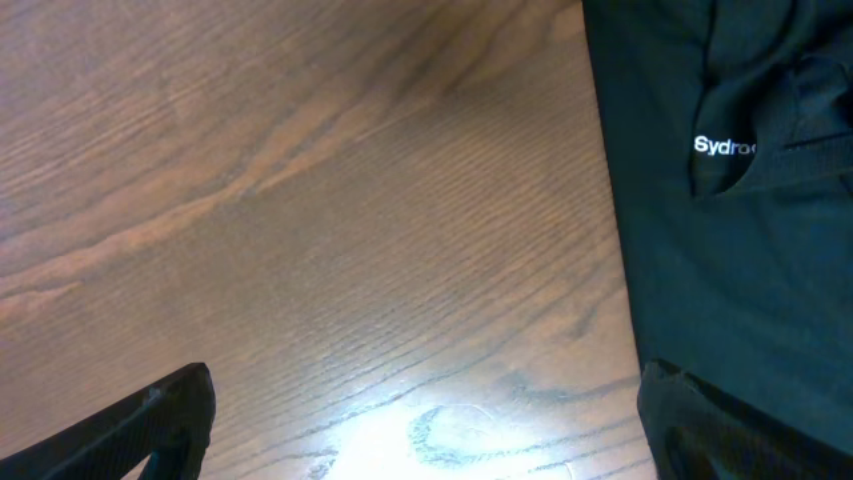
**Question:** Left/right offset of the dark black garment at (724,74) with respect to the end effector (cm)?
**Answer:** Right: 18.0 cm.

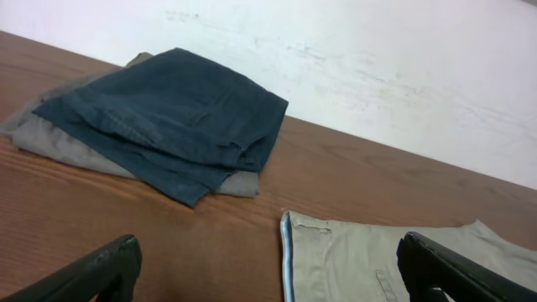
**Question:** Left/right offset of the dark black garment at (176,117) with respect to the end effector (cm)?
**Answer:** Left: 13.6 cm.

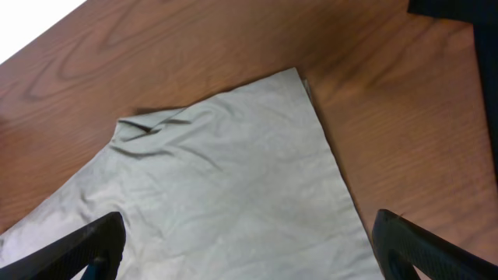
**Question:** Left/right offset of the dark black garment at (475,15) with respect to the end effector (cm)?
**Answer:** Right: 21.7 cm.

